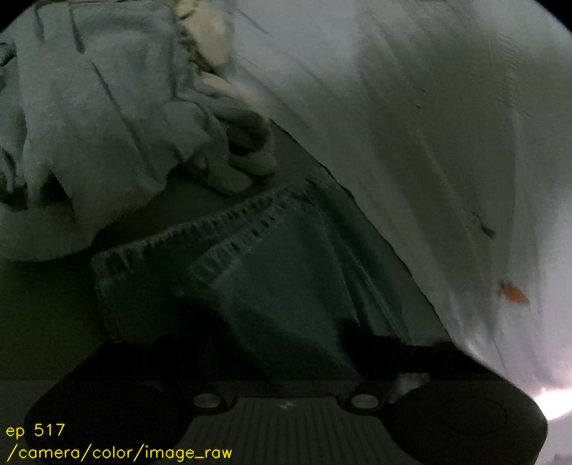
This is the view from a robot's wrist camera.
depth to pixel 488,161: 0.26 m
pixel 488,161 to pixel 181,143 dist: 0.36 m
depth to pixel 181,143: 0.15 m
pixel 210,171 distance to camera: 0.20 m
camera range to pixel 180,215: 0.18 m
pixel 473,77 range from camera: 0.21 m
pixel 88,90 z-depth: 0.08 m
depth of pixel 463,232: 0.32 m
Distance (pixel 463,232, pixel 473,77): 0.22 m
